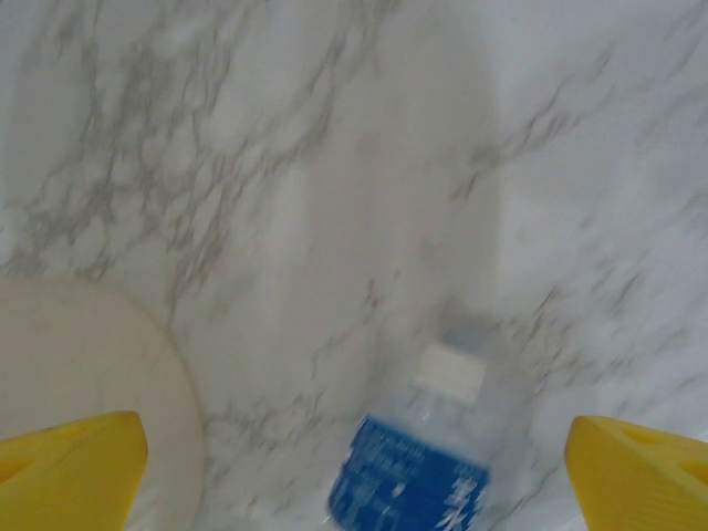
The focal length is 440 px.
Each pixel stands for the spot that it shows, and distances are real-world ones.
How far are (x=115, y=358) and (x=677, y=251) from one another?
0.28 m

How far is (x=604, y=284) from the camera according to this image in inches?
8.01

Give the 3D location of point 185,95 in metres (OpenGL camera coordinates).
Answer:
(-0.106, 0.109, -0.273)

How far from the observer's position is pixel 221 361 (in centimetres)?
26.9

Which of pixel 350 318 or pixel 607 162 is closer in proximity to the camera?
pixel 607 162

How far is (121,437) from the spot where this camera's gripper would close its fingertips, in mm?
47

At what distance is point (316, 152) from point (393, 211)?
0.185ft

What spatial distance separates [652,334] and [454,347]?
0.295ft

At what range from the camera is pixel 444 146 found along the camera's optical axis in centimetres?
22.5

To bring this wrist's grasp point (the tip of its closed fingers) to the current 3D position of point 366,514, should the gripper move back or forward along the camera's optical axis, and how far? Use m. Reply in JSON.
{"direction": "forward", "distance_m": 0.082}

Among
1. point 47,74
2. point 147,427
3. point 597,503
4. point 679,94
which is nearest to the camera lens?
point 597,503

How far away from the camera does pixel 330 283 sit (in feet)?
0.81

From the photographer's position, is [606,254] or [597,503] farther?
[606,254]

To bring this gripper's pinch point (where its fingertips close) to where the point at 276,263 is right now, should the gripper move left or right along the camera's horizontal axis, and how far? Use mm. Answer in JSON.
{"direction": "left", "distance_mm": 46}

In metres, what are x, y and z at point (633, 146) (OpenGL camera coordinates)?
(0.129, 0.056, -0.199)

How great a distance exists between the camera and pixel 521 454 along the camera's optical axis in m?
0.22

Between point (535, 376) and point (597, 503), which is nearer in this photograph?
point (597, 503)

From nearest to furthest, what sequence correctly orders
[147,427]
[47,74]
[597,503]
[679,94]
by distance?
[597,503], [679,94], [147,427], [47,74]

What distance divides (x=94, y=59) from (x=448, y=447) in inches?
13.18

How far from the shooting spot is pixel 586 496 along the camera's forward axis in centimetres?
8.8

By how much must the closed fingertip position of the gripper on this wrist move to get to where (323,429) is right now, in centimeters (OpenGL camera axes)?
(-1.8, -5.6, -15.6)

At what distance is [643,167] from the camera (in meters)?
0.20

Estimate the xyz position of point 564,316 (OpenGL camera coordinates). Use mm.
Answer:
(102, -23, -209)

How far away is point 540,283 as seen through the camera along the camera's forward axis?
0.21m

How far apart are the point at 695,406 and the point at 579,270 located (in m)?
0.08

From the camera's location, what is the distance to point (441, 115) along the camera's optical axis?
225mm

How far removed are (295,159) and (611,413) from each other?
208mm
